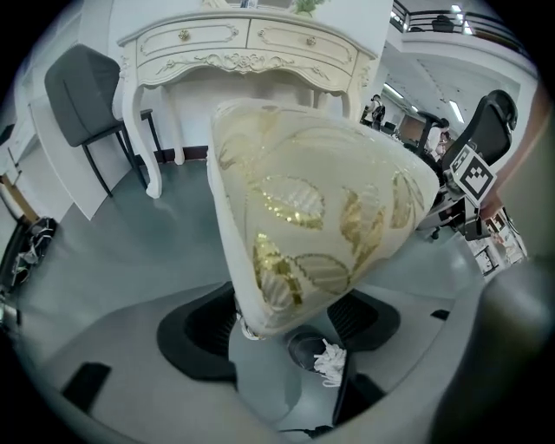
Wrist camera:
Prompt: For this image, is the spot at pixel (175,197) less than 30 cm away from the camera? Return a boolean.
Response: false

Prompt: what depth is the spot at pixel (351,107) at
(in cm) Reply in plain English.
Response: The z-distance from the camera to the spot at pixel (351,107) is 41.2 cm.

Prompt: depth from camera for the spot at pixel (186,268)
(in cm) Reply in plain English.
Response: Measured from the camera, the spot at pixel (186,268) is 39.2 cm away.

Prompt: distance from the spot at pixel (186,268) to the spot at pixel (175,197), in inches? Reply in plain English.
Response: Straight-line distance, the spot at pixel (186,268) to the spot at pixel (175,197): 16.2 in.

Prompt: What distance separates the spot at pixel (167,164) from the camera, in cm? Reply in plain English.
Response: In camera coordinates, the spot at pixel (167,164) has a depth of 77.2 cm.

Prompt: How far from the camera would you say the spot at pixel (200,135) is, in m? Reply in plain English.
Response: Along the camera's viewing axis, the spot at pixel (200,135) is 0.747 m out.

